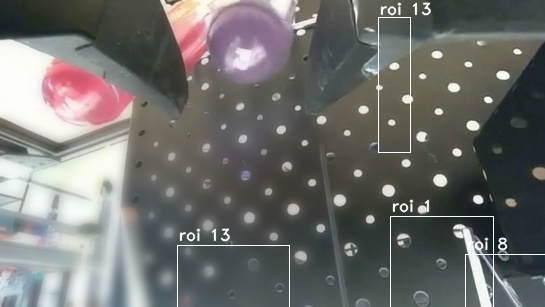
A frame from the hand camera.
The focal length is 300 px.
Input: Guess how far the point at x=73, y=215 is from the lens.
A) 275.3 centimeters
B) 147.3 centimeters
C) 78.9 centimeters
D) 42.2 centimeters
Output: A
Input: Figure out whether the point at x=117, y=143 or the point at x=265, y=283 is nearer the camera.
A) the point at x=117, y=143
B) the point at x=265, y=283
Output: B
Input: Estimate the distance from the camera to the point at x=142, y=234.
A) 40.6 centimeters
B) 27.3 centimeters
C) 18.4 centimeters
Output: C
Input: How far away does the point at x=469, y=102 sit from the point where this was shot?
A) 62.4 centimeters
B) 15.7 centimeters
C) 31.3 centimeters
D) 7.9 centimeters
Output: B
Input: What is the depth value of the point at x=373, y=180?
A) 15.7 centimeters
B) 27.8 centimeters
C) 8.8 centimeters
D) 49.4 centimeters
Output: A
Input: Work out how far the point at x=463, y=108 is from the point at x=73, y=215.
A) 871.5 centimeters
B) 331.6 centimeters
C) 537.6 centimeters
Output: B
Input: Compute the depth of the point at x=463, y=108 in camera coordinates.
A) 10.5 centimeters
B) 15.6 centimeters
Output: B
